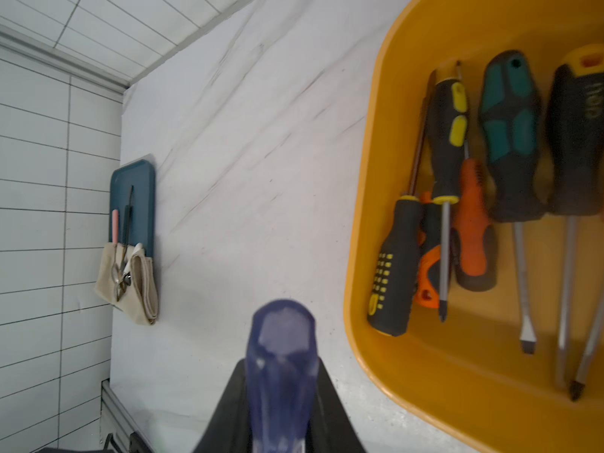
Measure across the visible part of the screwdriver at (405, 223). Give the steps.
Physical size: about 19.2 cm
Opposite edges: (384, 333), (435, 71)
Size in pixels = sqrt((435 - 384)^2 + (333 - 71)^2) = 267 px
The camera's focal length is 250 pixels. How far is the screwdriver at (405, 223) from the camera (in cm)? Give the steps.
Depth = focal length * physical size / size in pixels = 250 * 19.2 / 267 = 18.0 cm
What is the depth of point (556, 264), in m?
0.157
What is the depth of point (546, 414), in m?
0.147
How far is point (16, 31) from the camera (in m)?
0.497
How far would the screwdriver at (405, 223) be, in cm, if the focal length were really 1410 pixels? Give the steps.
Depth = focal length * physical size / size in pixels = 1410 * 19.2 / 267 = 101.4 cm
